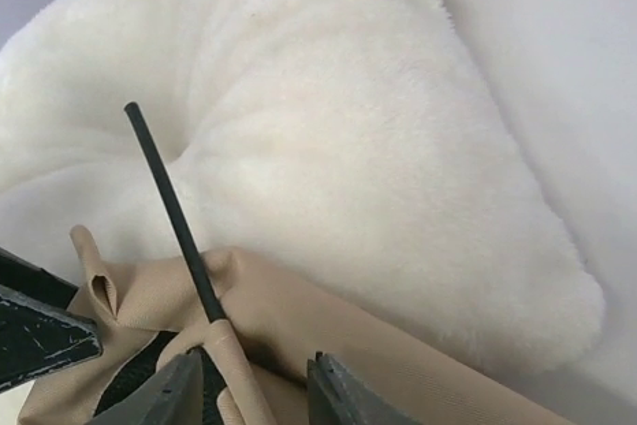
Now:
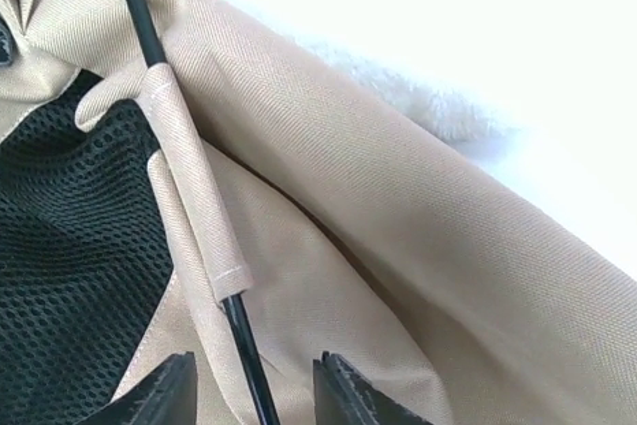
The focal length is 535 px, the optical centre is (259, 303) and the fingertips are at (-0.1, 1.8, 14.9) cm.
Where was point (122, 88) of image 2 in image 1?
[192, 339]
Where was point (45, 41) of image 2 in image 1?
[132, 319]
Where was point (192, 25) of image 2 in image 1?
[248, 285]
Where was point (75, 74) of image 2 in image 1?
[155, 335]
